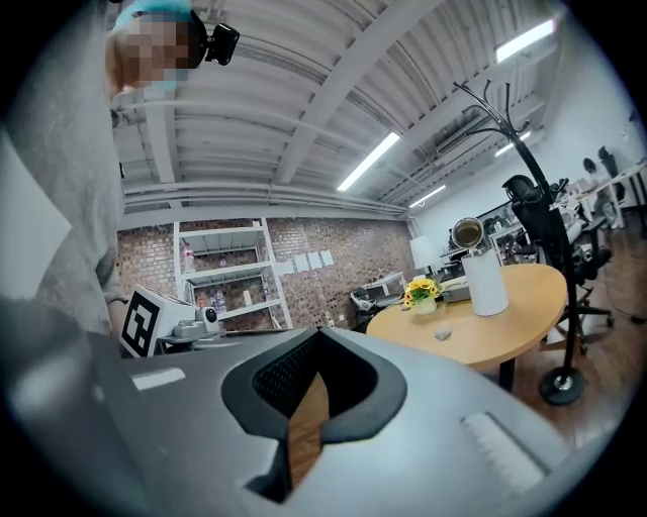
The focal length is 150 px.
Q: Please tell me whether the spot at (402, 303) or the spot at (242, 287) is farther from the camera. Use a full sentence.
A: Measured from the camera, the farther of the spot at (402, 303) and the spot at (242, 287) is the spot at (242, 287).
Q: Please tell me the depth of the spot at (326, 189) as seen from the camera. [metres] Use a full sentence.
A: The camera's distance to the spot at (326, 189) comes out to 3.19m.
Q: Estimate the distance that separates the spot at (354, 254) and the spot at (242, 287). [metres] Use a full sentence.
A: Going straight from the spot at (354, 254) to the spot at (242, 287) covers 2.30m.
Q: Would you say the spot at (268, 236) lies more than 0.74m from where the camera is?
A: Yes
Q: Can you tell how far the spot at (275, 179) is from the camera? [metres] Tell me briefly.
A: The depth of the spot at (275, 179) is 2.28m.
